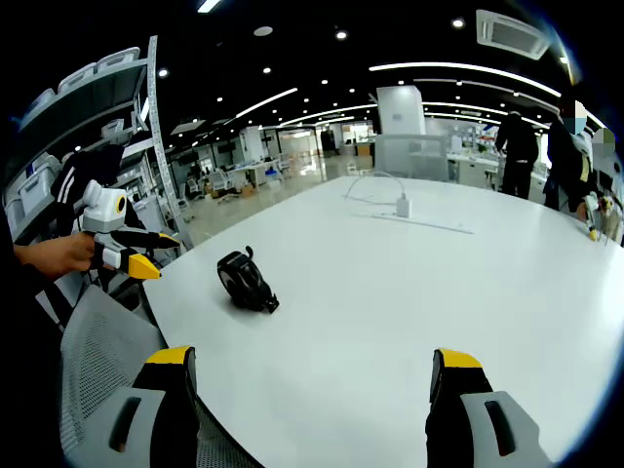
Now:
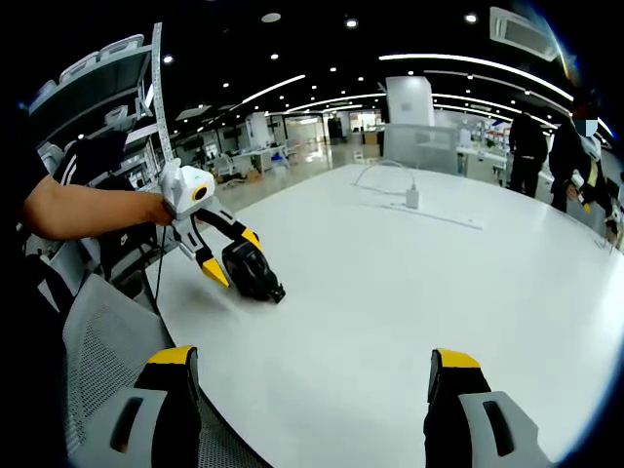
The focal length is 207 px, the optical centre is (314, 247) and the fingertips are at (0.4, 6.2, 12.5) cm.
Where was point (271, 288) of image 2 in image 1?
[265, 298]
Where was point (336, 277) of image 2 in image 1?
[329, 286]
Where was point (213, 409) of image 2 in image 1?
[212, 419]
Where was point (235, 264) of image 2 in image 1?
[230, 276]
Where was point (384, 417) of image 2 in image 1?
[381, 420]
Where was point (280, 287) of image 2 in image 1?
[273, 298]
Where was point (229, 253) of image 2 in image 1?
[224, 265]
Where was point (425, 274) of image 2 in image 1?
[417, 280]
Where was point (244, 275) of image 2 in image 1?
[238, 286]
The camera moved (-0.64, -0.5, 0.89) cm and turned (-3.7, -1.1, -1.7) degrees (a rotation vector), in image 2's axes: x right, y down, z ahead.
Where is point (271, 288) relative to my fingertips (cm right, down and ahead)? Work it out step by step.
In image 1: (265, 298)
Lens distortion: small
Without the rotation = (265, 298) rotated by (3.7, 1.1, 1.7) degrees = (269, 282)
Parallax in y = 282 - 288 = -6 px, too small to triangulate
Estimated depth ≈ 29.8 cm
Right of the camera ≈ -6.4 cm
Down from the camera ≈ 6.0 cm
Offset = (right, down, depth) - fingertips = (-6.4, 6.0, 29.8) - (0.4, 6.2, 12.5) = (-6.8, -0.2, 17.3) cm
Would the fingertips close on that exact spot? no
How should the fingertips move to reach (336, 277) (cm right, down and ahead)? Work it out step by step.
In image 1: (329, 286)
Lens distortion: small
Without the rotation = (329, 286) rotated by (3.7, 1.1, 1.7) degrees = (332, 273)
Parallax in x = 332 - 336 = -4 px, too small to triangulate
Estimated depth ≈ 33.3 cm
Right of the camera = (x - centre x) × depth / focal length = (336 - 314) × 33.3 / 207 = 3.5 cm
Down from the camera = (y - centre y) × depth / focal length = (277 - 247) × 33.3 / 207 = 4.8 cm
Offset = (right, down, depth) - fingertips = (3.5, 4.8, 33.3) - (0.4, 6.2, 12.5) = (3.1, -1.4, 20.8) cm
Would the fingertips close on that exact spot? no
